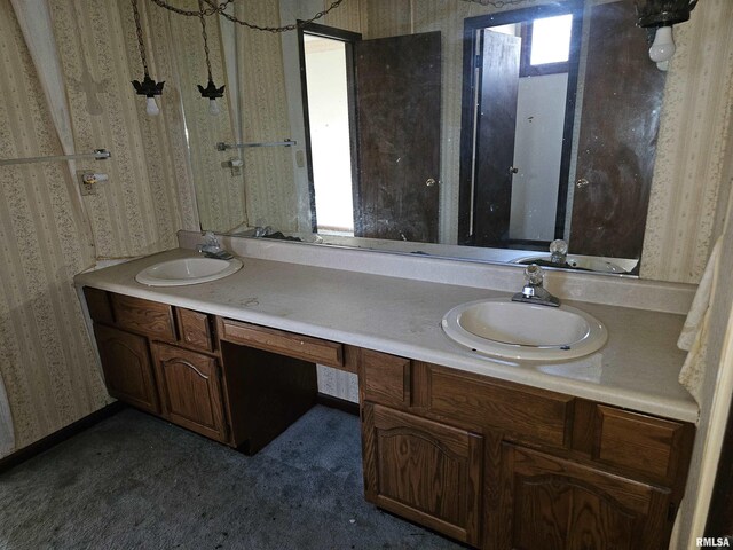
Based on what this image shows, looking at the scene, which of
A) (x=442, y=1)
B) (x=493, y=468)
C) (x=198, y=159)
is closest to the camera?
(x=493, y=468)

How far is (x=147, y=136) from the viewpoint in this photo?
2248 mm

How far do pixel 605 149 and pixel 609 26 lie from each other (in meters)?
0.34

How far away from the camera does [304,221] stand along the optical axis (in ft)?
6.82

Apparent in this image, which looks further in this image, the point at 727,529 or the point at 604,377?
the point at 604,377

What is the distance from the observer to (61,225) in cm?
196

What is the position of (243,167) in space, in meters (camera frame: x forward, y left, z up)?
(2.26, 0.61, 0.53)

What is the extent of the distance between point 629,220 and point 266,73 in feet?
5.30

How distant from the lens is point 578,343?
1.17m

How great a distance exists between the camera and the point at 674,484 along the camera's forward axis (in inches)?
39.3

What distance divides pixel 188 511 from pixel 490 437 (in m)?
1.18

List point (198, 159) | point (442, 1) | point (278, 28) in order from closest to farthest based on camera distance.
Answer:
1. point (442, 1)
2. point (278, 28)
3. point (198, 159)

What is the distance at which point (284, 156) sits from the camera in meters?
2.10

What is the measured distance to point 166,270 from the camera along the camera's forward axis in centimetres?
215

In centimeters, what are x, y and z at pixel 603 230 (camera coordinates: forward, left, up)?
(145, -75, 14)

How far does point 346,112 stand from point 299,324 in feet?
3.03

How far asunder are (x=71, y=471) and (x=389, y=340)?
1.59 meters

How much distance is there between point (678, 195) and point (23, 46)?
2352 mm

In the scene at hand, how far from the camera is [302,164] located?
204cm

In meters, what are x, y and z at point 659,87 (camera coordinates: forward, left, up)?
(1.27, -0.81, 0.52)

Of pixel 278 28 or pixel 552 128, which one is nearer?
pixel 552 128

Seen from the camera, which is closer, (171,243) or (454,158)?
(454,158)

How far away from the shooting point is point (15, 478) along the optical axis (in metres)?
1.89
